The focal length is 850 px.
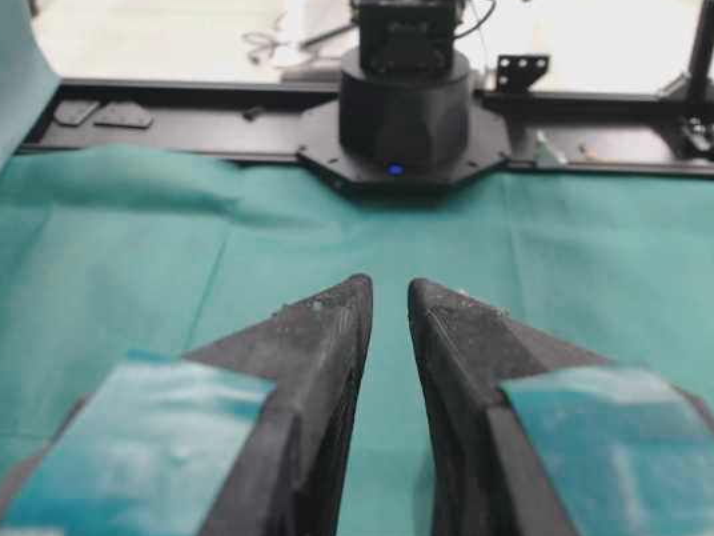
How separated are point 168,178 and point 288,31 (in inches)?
76.21

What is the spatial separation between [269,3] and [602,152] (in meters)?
2.211

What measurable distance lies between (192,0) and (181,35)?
36.1 centimetres

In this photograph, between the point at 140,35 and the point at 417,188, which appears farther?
the point at 140,35

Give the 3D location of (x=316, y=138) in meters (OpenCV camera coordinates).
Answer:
(-0.036, -0.116, 0.760)

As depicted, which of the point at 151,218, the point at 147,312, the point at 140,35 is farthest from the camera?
the point at 140,35

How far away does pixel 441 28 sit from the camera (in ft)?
2.291

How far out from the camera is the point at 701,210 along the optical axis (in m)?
0.765

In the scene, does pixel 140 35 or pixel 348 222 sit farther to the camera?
pixel 140 35

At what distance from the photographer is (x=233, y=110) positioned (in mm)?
867

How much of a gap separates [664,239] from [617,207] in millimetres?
57

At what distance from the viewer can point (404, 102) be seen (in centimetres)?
69.4

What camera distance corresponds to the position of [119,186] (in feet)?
2.357

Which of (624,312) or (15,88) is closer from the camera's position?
(624,312)

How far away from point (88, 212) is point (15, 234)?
0.195 feet

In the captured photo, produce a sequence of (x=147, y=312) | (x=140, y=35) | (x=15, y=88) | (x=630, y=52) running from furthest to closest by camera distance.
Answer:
(x=140, y=35), (x=630, y=52), (x=15, y=88), (x=147, y=312)

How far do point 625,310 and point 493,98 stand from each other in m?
0.318

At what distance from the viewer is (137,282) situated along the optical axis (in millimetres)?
633

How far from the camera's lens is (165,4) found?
281.6 cm

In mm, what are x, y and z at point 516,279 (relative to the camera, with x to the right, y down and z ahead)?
(126, 9, 672)

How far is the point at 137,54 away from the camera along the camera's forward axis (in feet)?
7.901

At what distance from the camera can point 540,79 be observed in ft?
3.182

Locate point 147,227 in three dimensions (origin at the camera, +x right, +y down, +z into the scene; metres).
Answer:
(-0.171, -0.033, 0.694)
